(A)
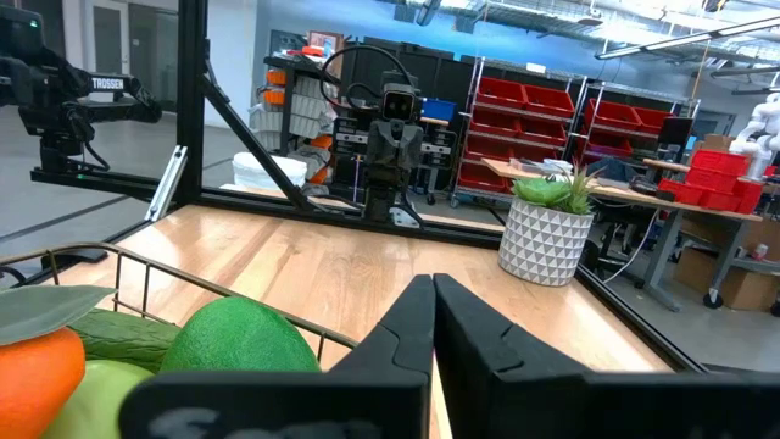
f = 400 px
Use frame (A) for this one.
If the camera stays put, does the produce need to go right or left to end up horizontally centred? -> right
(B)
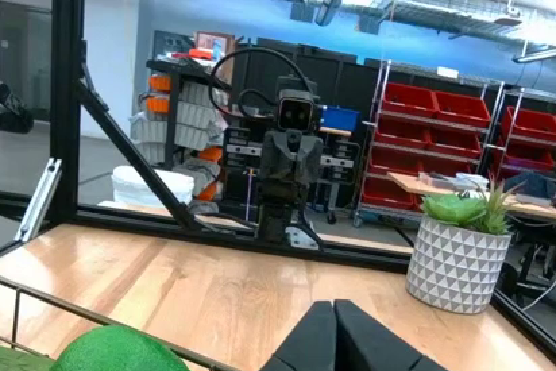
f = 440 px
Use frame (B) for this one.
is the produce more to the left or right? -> left
